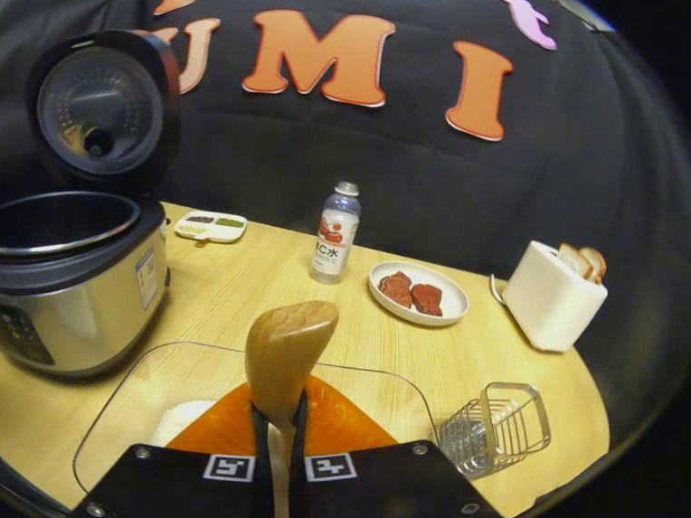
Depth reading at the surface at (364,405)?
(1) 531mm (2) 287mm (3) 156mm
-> (2) 287mm
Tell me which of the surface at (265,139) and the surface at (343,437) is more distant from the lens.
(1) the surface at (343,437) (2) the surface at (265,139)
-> (2) the surface at (265,139)
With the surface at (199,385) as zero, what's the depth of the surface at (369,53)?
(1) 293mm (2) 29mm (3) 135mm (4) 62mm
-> (1) 293mm
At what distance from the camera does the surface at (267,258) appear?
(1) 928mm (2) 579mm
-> (2) 579mm
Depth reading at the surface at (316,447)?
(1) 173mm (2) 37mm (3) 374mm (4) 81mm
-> (4) 81mm
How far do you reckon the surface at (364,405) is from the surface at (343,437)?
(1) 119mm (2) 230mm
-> (2) 230mm
